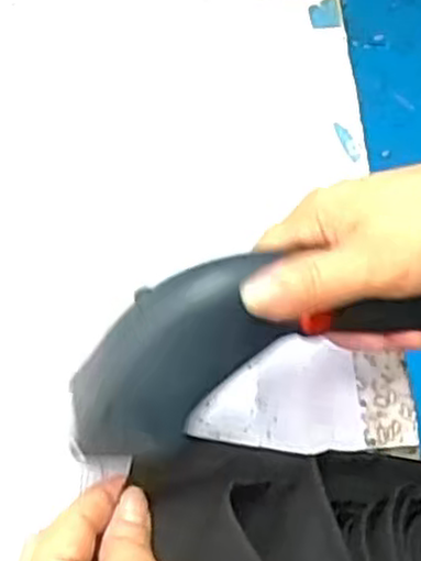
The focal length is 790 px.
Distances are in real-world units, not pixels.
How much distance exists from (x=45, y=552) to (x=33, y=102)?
39.1cm

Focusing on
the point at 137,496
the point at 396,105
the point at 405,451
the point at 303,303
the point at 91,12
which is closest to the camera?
the point at 303,303

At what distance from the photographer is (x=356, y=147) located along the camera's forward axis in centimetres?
51.6

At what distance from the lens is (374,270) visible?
337mm

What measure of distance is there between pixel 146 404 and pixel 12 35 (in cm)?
40.0

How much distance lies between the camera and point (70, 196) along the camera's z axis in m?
0.65

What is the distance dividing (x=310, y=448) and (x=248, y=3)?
1.125 feet

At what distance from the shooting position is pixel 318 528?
1.162 feet

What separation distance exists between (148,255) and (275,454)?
0.978ft

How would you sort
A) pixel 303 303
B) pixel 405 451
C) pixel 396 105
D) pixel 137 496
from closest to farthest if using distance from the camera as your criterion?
pixel 303 303, pixel 137 496, pixel 405 451, pixel 396 105

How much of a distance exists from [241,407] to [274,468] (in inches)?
1.98

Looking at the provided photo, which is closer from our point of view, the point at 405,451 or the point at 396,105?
the point at 405,451

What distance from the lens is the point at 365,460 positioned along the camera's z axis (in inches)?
15.69

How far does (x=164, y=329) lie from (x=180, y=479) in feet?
0.28

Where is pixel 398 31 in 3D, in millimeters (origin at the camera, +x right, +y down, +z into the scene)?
(447, -590, 1844)

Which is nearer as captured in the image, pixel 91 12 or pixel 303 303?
pixel 303 303

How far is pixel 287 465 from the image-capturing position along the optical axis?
398mm

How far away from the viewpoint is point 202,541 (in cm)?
37.8

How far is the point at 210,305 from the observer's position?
34.8cm

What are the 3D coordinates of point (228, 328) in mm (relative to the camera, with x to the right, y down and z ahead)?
(8, 20, 351)

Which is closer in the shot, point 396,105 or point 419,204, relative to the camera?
point 419,204

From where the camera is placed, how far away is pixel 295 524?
0.36 m

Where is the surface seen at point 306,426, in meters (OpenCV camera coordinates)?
(0.050, 0.076, 0.434)
